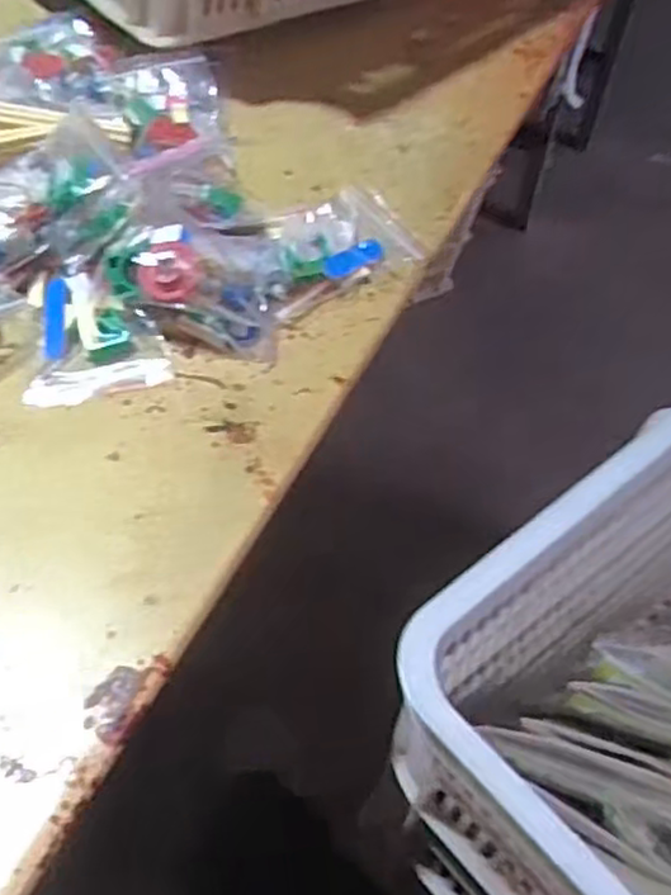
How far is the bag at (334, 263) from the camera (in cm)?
50.4
